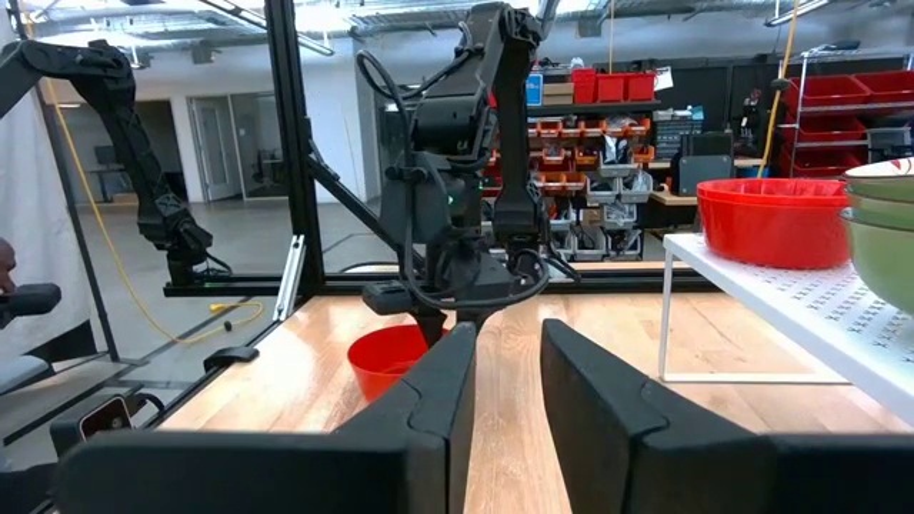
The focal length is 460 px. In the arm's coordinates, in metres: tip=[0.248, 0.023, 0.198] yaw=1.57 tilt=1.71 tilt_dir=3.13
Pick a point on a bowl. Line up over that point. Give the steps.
Bowl: pixel (880, 243)
Spot straight below the gripper: below the picture
Error right in the picture ≈ 0.178 m
Error up in the picture ≈ 0.096 m
Picture right, in the arm's axes = (cos(yaw), sin(yaw)) = (cos(1.57), sin(1.57)) = (0.001, 1.000)
Picture up, in the arm's axes = (-sin(yaw), cos(yaw)) = (-1.000, 0.001)
Move = error right · picture right + error up · picture up = 0.178 · (0.001, 1.000) + 0.096 · (-1.000, 0.001) = (-0.096, 0.178) m
Goal = tip + move = (0.248, 0.023) + (-0.096, 0.178) = (0.152, 0.201) m
Distance to move = √((-0.096)² + 0.178²) = 0.202 m
Already lined up (within 0.02 m)? 0.202 ≥ 0.02, so no
